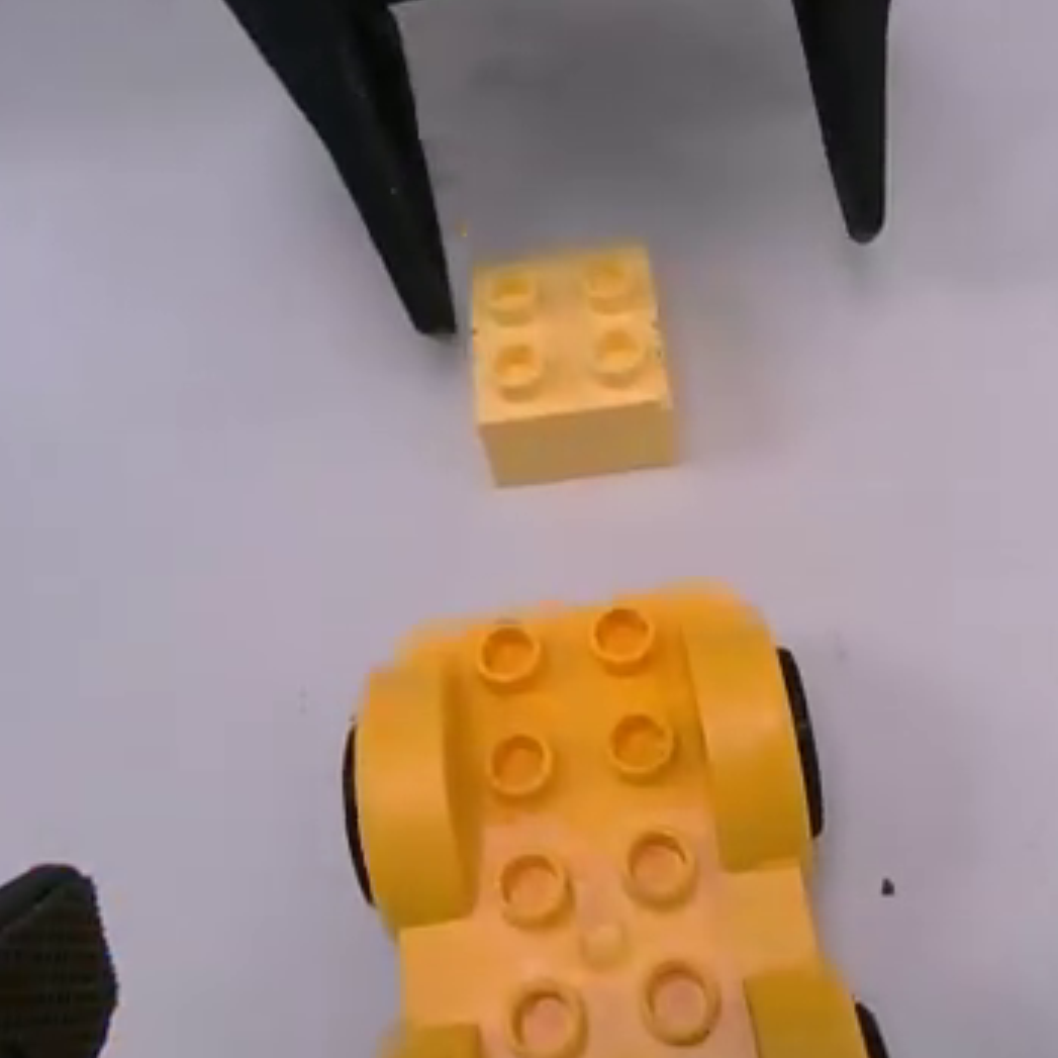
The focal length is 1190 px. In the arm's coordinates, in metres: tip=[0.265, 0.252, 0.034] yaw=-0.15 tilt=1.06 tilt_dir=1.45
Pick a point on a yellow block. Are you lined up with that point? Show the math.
Yellow block: pixel (571, 359)
Going straight down, the gripper lands at: (697, 1044)
Offset right in the picture: about -0.020 m
Offset up in the picture: about 0.105 m
Picture right, in the arm's axes = (cos(yaw), sin(yaw)) = (cos(-0.15), sin(-0.15)) = (0.989, -0.149)
Picture up, in the arm's axes = (-sin(yaw), cos(yaw)) = (0.149, 0.989)
Move = offset right * picture right + offset up * picture up = -0.020 * (0.989, -0.149) + 0.105 * (0.149, 0.989) = (-0.004, 0.107) m
Goal = tip + move = (0.265, 0.252) + (-0.004, 0.107) = (0.261, 0.359) m
Distance to move = sqrt((-0.004)^2 + 0.107^2) = 0.107 m
Lined up (within 0.02 m)? 0.107 >= 0.02, so no
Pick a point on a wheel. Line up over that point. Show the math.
Wheel: pixel (813, 774)
Going straight down, the gripper lands at: (697, 1044)
Offset right in the picture: about 0.016 m
Offset up in the picture: about 0.035 m
Picture right, in the arm's axes = (cos(yaw), sin(yaw)) = (cos(-0.15), sin(-0.15)) = (0.989, -0.149)
Picture up, in the arm's axes = (-sin(yaw), cos(yaw)) = (0.149, 0.989)
Move = offset right * picture right + offset up * picture up = 0.016 * (0.989, -0.149) + 0.035 * (0.149, 0.989) = (0.021, 0.032) m
Goal = tip + move = (0.265, 0.252) + (0.021, 0.032) = (0.286, 0.284) m
Distance to move = sqrt(0.021^2 + 0.032^2) = 0.038 m
Already lined up (within 0.02 m)? 0.038 >= 0.02, so no
